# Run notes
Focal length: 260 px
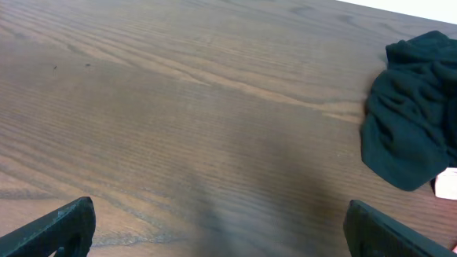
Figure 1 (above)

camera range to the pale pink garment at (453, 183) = 9.7 in
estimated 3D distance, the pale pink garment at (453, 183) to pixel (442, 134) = 2.2 in
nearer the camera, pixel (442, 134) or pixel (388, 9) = pixel (442, 134)
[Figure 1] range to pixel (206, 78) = 12.9 in
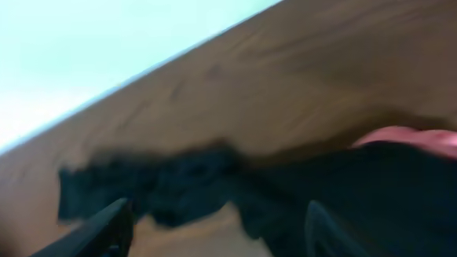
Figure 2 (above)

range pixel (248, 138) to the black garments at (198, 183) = 4.3 in
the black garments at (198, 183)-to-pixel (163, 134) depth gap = 2.7 in
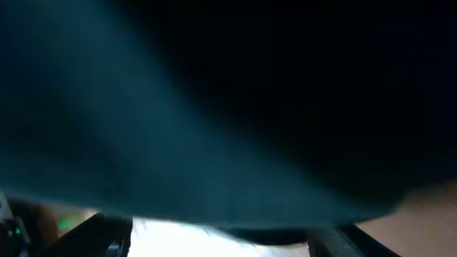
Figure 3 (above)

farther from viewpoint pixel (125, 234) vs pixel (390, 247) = pixel (390, 247)
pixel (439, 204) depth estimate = 8.9 in
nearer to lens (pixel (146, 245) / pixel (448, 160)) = pixel (448, 160)
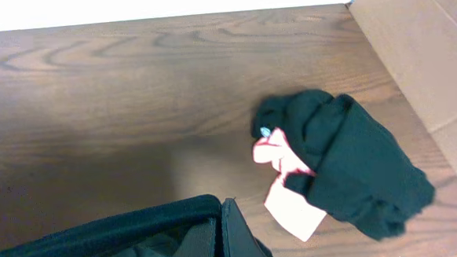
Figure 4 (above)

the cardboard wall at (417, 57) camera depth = 22.5 in
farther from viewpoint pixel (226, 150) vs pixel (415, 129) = pixel (415, 129)
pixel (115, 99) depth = 20.3 in
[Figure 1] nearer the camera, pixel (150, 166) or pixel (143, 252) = pixel (143, 252)
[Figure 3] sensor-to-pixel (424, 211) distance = 8.9 in
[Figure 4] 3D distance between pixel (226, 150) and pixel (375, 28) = 20.2 in
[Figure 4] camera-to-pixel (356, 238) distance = 17.8 in
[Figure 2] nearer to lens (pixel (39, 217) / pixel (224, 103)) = pixel (224, 103)
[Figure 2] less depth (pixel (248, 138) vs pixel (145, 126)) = pixel (248, 138)
